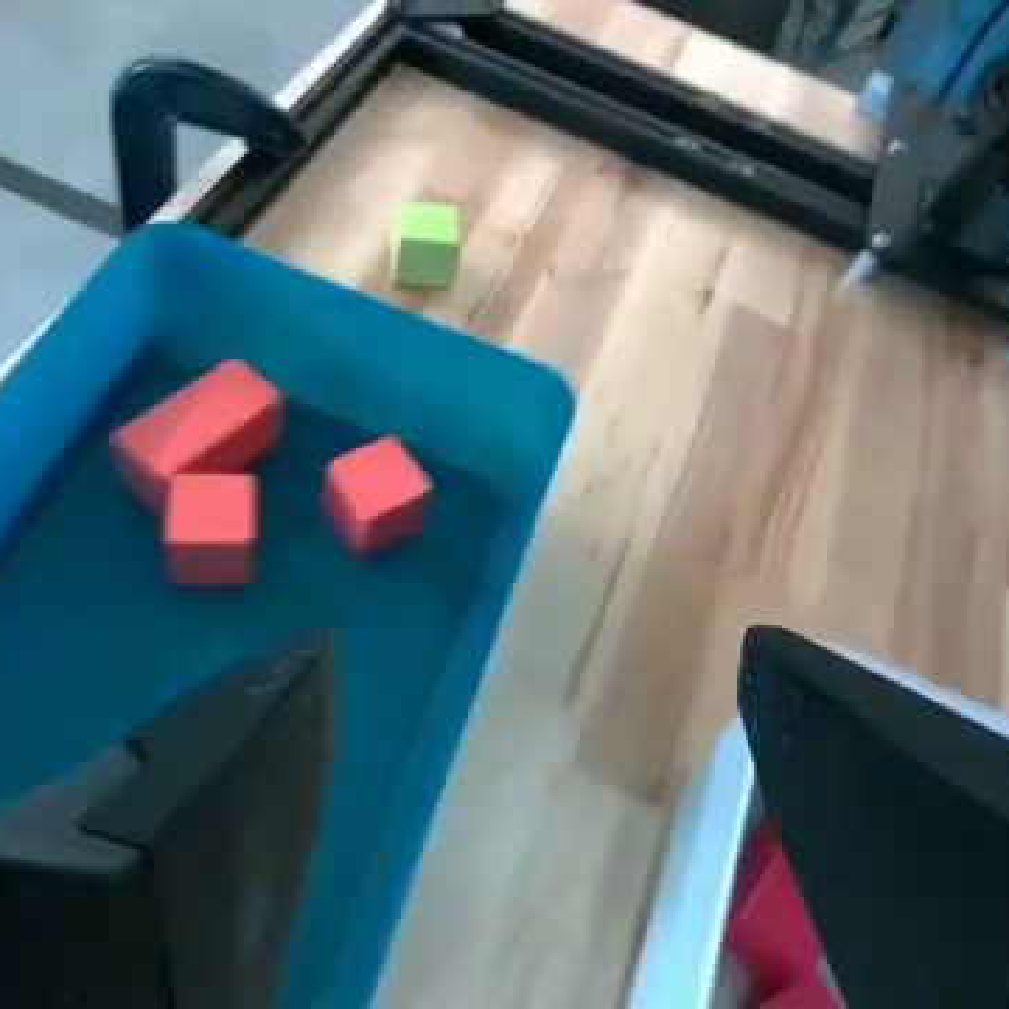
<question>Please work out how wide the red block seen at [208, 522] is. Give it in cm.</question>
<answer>Maybe 3.2 cm.</answer>
